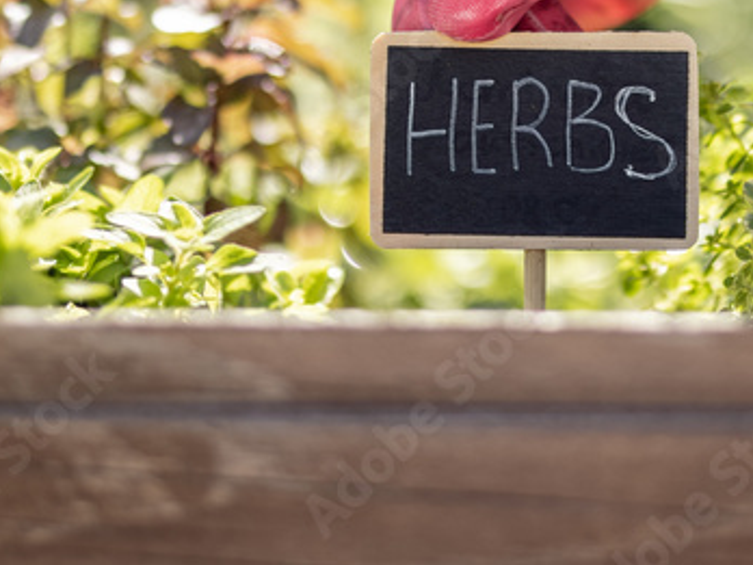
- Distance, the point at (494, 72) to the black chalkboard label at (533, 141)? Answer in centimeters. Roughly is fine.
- I get 2 cm.
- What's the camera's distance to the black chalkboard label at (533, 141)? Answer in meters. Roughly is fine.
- Somewhere near 0.55 m.
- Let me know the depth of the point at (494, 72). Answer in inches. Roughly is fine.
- Close to 22 in.
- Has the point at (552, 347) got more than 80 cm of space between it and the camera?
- No
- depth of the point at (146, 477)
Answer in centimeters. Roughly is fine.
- Roughly 45 cm.
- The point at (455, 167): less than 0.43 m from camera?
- No
